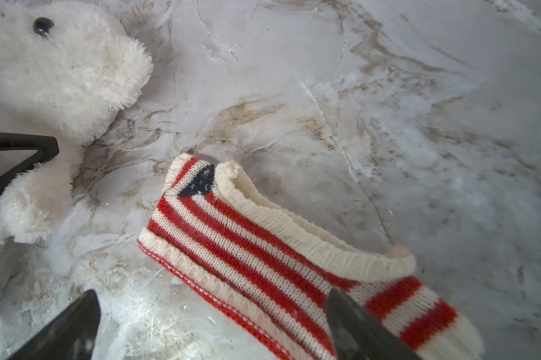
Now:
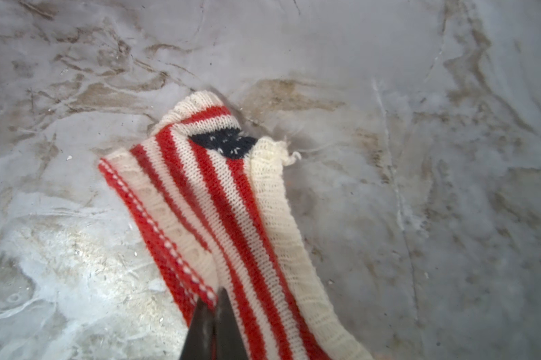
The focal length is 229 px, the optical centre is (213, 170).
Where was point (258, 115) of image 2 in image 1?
[224, 134]
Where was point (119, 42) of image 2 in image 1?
[128, 120]
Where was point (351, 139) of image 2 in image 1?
[295, 127]
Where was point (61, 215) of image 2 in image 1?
[106, 245]
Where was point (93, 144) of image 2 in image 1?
[121, 190]
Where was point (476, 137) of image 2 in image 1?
[394, 91]
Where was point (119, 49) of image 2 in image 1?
[128, 124]
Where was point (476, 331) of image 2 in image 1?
[456, 249]
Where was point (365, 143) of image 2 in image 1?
[307, 126]
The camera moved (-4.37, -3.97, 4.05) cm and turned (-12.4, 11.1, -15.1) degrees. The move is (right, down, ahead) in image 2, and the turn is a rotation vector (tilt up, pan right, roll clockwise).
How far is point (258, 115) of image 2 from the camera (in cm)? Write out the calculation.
In image 1: (224, 134)
Lens distortion: small
Corrected for the turn = (224, 134) rotated by (12.4, -11.1, 15.1) degrees = (196, 79)
Shift in x = 196 − 258 = -62 px
Pixels from centre = 196 − 213 = -17 px
Depth = (focal length × move right − pixels from centre × move ahead) ÷ shift = (229 × (-4.37) − (-17) × 4.05) ÷ (-62) = (-1000.73 − (-68.85)) ÷ (-62) = -931.88 ÷ (-62) = 15.0 cm
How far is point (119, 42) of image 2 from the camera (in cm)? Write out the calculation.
In image 1: (128, 120)
Lens distortion: small, but non-square pixels can throw off triangulation
Depth by eye ≈ 16.2 cm
